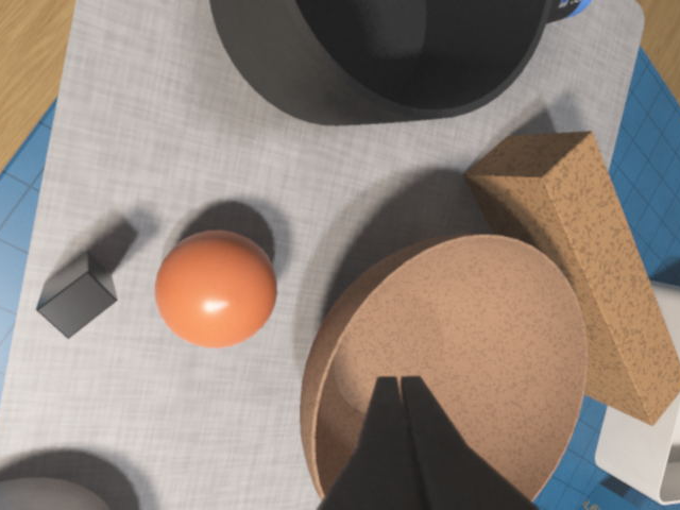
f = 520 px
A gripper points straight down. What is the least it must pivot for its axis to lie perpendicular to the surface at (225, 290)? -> 11°
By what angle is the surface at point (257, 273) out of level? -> 38°
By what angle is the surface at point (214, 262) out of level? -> 39°
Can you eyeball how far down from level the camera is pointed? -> 63°
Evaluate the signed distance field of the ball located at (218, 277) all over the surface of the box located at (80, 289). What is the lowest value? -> 18 millimetres
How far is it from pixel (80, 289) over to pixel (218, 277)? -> 58 millimetres
